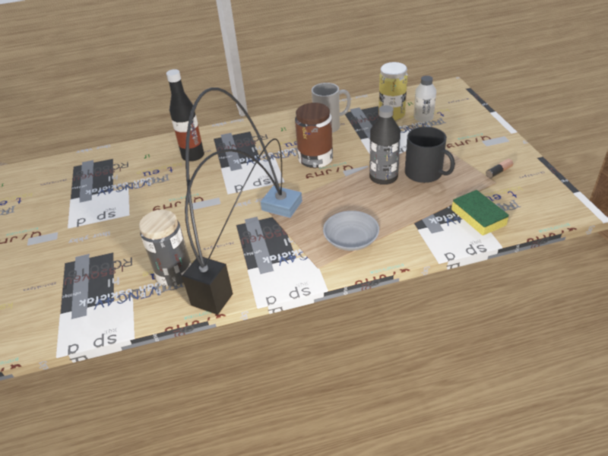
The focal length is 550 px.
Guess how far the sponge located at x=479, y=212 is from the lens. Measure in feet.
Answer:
3.8 feet
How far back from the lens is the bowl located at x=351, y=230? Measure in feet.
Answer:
3.8 feet
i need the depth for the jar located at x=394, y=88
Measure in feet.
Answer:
4.7 feet
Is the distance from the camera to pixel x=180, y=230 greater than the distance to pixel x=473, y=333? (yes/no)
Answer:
No
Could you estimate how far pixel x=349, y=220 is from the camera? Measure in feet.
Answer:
3.9 feet
